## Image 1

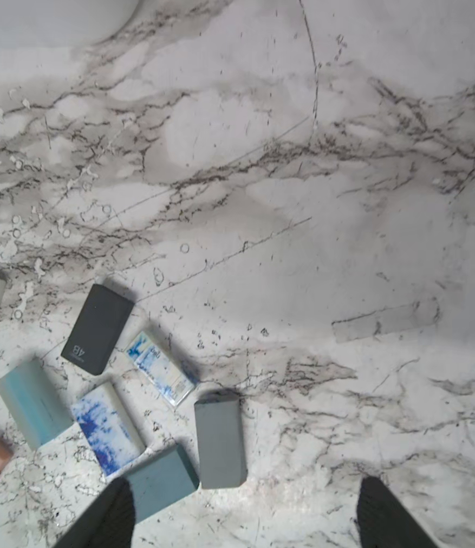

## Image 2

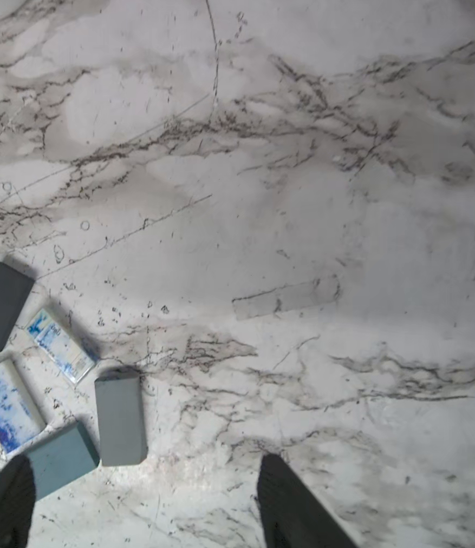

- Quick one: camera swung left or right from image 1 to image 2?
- right
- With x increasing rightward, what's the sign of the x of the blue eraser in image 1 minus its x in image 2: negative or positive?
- positive
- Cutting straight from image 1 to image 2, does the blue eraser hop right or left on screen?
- left
